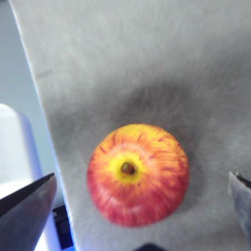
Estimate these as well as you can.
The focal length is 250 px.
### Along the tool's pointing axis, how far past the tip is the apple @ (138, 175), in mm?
18 millimetres

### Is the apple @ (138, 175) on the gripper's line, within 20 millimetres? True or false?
true

